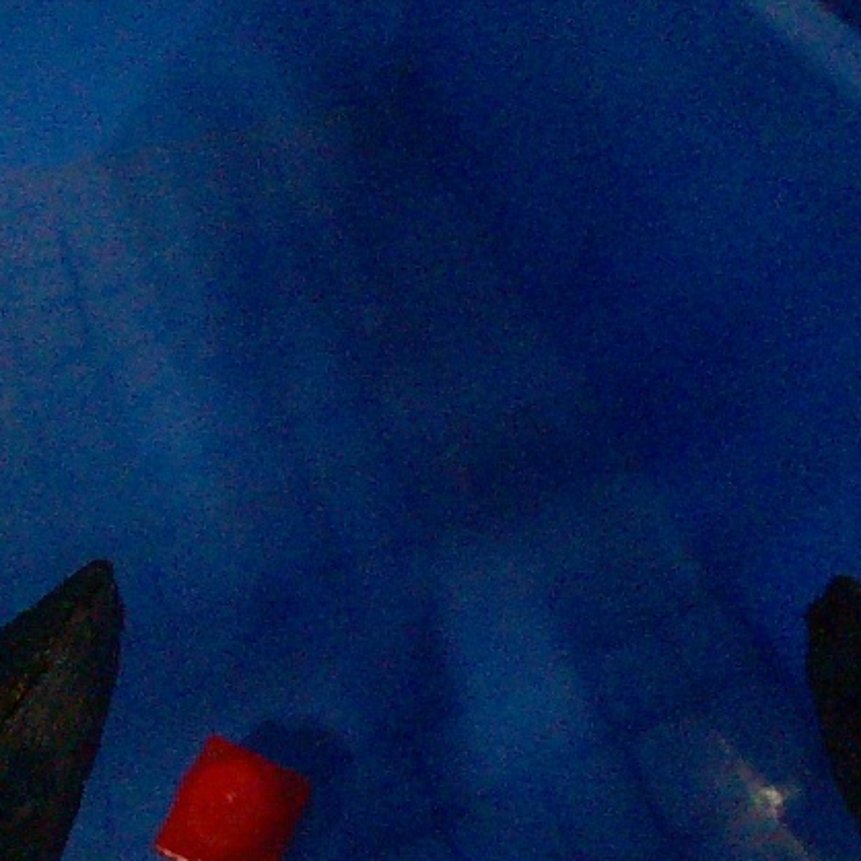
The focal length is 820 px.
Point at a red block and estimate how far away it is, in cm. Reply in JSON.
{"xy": [235, 806], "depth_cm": 20.1}
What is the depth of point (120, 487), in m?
0.31
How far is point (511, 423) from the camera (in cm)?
33.4
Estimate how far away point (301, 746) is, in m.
0.26
